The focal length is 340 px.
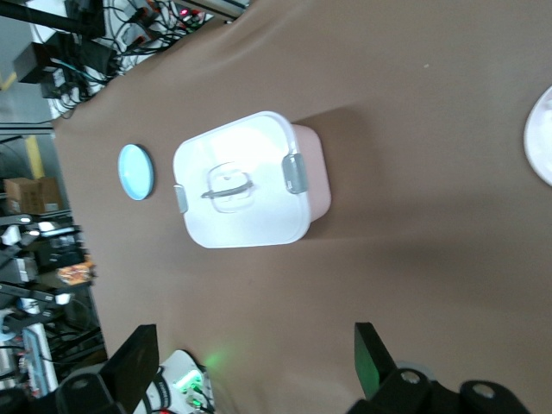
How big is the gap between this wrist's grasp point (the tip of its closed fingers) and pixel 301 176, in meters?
0.409

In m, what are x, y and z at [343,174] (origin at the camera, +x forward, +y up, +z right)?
(0.674, 0.068, 0.132)

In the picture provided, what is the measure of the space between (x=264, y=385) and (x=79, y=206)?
3.622 ft

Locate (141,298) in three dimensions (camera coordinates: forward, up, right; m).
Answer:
(1.272, -0.347, -0.521)

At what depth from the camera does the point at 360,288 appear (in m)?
0.702

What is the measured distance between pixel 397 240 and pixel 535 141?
0.868 feet

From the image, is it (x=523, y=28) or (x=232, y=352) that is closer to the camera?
(x=523, y=28)

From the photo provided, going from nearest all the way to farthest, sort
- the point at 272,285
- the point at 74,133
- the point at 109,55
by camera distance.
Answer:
1. the point at 272,285
2. the point at 109,55
3. the point at 74,133

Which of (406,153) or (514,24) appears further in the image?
(406,153)

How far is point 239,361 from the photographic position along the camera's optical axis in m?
0.988

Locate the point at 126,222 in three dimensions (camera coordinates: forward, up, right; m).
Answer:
(1.233, -0.054, -0.562)

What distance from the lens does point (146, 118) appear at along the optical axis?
1040 mm

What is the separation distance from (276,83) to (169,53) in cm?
38.6

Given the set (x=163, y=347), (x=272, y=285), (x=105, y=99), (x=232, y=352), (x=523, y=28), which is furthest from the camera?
(x=163, y=347)

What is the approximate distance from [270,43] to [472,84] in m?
0.411

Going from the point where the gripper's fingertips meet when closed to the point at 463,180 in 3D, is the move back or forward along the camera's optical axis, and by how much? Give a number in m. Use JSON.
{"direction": "forward", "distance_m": 0.384}

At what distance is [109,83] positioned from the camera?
1.129 metres

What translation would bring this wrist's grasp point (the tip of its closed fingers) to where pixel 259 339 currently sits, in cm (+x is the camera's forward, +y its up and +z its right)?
(75.4, -30.1, -4.1)

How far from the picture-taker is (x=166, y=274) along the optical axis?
1.136 metres

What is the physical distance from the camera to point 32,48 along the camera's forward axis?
3.896 ft

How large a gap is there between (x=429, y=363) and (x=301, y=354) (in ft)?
1.021

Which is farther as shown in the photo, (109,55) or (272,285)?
(109,55)

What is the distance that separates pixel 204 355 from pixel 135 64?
95.2 cm

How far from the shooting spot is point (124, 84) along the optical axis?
3.534 feet

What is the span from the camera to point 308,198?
0.570 m

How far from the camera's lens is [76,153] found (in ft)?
4.521

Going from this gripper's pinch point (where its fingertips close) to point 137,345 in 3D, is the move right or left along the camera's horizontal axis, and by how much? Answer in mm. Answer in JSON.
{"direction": "left", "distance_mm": 44}
